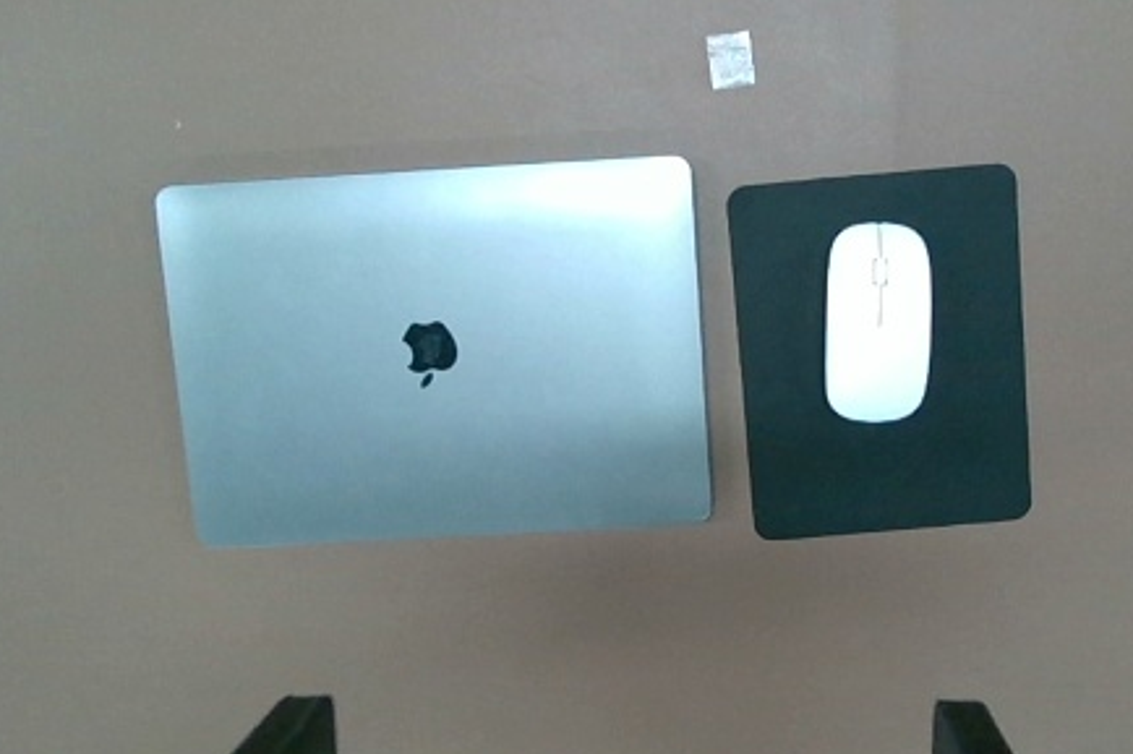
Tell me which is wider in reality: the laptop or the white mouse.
the laptop
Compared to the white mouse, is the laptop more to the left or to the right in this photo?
left
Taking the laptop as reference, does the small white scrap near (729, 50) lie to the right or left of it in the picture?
right
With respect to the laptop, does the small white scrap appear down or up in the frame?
up
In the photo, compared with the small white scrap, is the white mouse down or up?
down
